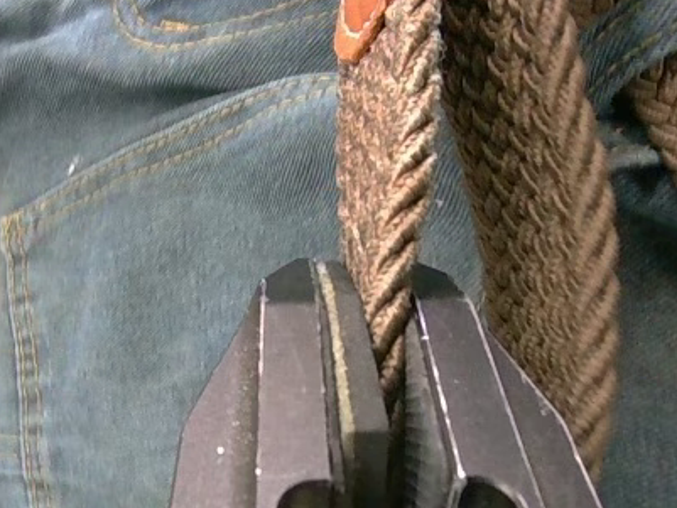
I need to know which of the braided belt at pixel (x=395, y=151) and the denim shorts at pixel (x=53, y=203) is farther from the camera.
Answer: The denim shorts.
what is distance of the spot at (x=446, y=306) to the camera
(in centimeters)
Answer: Around 7.5 cm.
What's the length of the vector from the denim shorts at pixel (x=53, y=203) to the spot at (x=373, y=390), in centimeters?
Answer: Around 20.4 cm.
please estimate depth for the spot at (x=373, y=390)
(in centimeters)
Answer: Around 6.7 cm.
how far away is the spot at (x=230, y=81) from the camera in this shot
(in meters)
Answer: Around 0.204 m.
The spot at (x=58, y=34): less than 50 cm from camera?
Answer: Yep.
